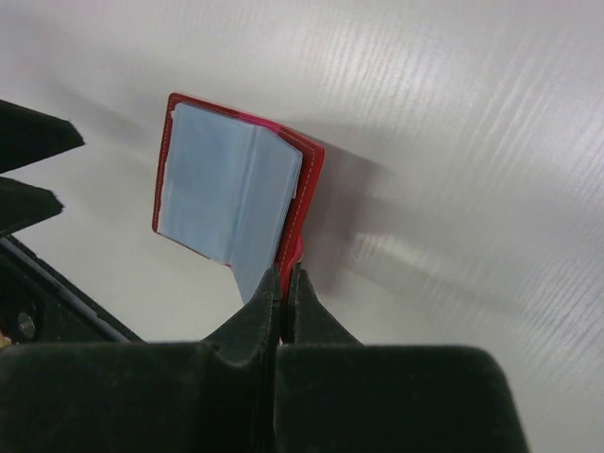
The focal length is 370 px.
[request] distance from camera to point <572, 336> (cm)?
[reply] Around 17.4 cm.
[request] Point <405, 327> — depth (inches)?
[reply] Estimated at 8.3 in.
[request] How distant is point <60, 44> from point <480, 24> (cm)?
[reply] Around 31.3 cm, point to point.
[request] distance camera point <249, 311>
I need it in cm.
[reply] Close to 9.9 cm.
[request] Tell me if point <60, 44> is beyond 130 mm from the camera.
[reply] yes
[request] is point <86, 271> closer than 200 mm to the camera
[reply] no
